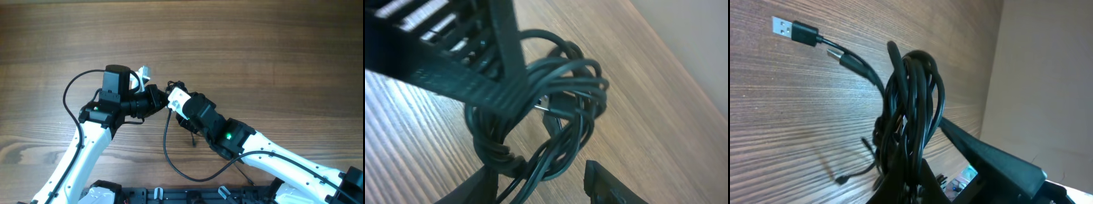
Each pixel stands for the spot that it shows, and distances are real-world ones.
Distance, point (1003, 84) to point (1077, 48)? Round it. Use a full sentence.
From point (1003, 84) to point (1077, 48) it is 11 in.

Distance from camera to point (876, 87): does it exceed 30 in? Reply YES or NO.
NO

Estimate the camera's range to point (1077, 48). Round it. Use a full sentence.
The scene depth at point (1077, 48) is 26 in.

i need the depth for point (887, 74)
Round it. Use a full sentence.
Relative to the camera, point (887, 74) sits at a depth of 12 in.

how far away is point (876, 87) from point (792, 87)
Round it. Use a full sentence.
As the crow flies, point (792, 87) to point (876, 87) is 5 in.

